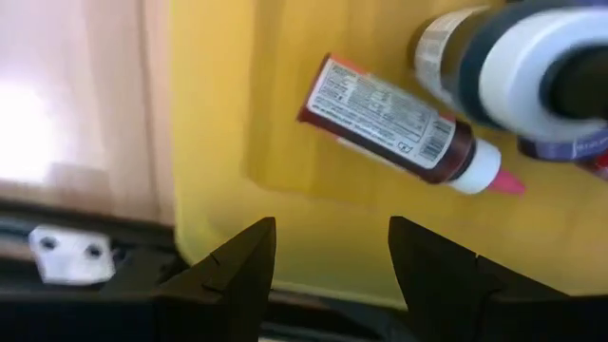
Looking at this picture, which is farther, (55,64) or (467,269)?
(55,64)

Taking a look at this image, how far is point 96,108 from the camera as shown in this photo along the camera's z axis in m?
0.177

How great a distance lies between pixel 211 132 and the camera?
0.580 ft

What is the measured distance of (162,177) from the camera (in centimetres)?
19.2

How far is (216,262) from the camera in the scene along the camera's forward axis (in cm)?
7.0

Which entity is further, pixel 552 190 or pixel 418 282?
pixel 552 190

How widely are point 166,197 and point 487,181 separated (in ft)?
0.602

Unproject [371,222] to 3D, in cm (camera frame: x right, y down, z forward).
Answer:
(4.1, 3.0, 19.2)

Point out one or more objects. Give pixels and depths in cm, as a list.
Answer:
- yellow tray [218,123]: 17.4 cm
- red-capped bottle [399,128]: 13.1 cm

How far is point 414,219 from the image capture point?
0.622ft

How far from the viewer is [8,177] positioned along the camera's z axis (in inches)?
7.97

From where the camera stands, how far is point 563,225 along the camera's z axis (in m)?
0.182

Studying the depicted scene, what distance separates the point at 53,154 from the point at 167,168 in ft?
0.244

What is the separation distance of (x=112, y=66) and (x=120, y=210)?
95 mm

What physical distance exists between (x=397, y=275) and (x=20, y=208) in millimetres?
246

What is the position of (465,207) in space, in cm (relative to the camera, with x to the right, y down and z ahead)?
(9.5, 2.0, 18.3)

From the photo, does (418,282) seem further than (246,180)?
No

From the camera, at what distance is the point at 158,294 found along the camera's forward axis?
0.119 feet
